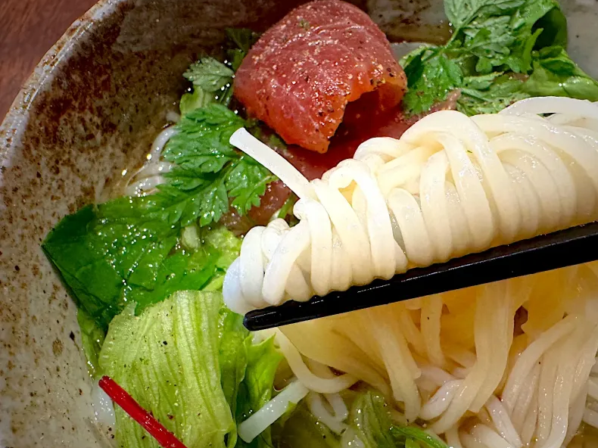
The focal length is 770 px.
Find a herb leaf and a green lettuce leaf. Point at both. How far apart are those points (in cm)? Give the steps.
Herb leaf: pixel (210, 169), depth: about 14.6 cm
Green lettuce leaf: pixel (129, 256), depth: about 14.1 cm
Gap in the image plane: about 2.1 cm
Depth gap = 14.6 - 14.1 = 0.5 cm
Distance = sqrt(gap in the image plane^2 + depth gap^2) = sqrt(2.1^2 + 0.5^2) = 2.2 cm
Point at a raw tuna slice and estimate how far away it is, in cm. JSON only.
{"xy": [319, 72], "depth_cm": 14.3}
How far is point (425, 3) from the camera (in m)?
0.168
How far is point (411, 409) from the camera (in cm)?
12.6
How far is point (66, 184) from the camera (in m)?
0.135
